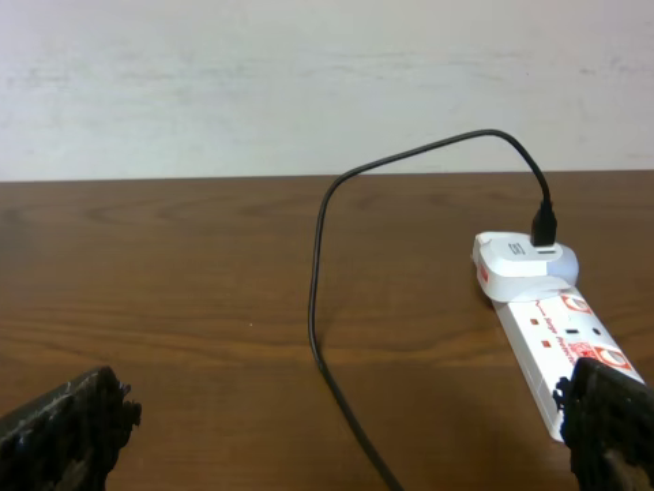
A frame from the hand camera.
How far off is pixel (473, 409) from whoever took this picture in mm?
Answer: Somewhere near 277 mm.
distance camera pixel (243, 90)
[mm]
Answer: Looks like 566 mm.
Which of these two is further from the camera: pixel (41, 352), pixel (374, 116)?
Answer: Pixel (374, 116), I'd say.
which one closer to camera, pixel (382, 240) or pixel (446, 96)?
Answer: Pixel (382, 240) is closer.
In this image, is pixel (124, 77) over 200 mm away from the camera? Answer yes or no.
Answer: yes
